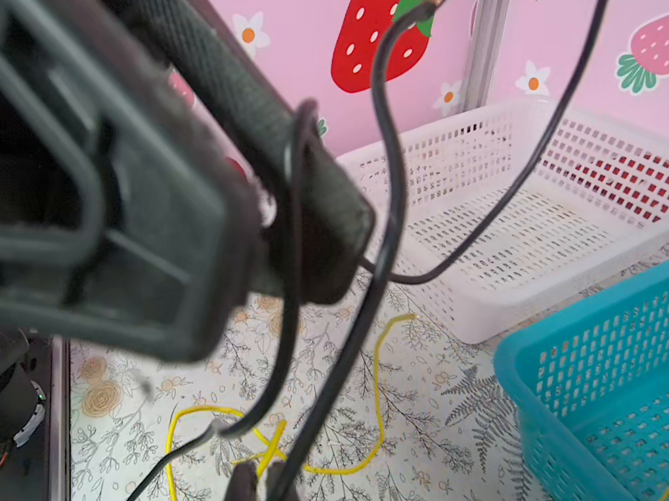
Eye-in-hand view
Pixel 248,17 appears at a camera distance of 58.4 cm.
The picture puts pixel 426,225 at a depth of 60.8 cm.
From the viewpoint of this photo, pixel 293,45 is 63.8 cm away.
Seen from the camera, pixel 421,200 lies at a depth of 62.8 cm.
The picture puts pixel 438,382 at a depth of 44.2 cm.
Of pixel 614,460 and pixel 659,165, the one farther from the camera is pixel 659,165.
